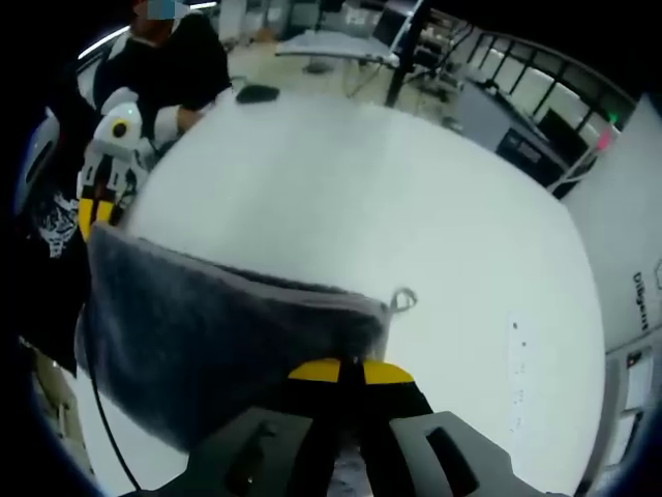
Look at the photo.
Q1. In this image, is pixel 448,285 over 120 millimeters away from the camera?
A1. yes

Q2. The towel at pixel 217,331 to the white desk at pixel 414,196, how far in millimetres?
A2. 289

Q3. Quick one: the towel at pixel 217,331 nearer the lens than the white desk at pixel 414,196?
A3. yes

Q4. distance camera pixel 173,342
[millimetres]
A4. 143

Q5. So how far is pixel 467,286 from pixel 173,342 in millimetres?
A5. 324

Q6. Distance between pixel 509,343 and pixel 282,187 please
[millimetres]
A6. 357

Q7. how far between pixel 201,398 and pixel 475,273
[millimetres]
A7. 331

